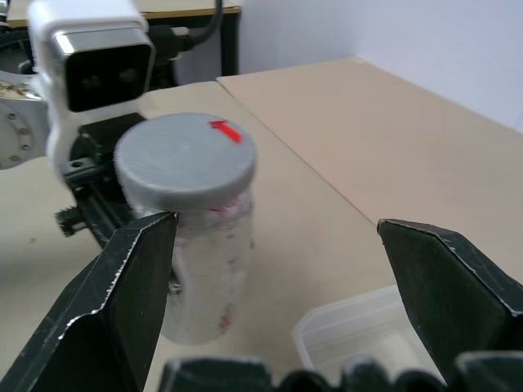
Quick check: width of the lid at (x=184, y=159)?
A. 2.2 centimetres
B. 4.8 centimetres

B

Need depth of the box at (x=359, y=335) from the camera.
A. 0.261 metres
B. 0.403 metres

A

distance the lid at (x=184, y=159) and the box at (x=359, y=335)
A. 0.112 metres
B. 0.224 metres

B

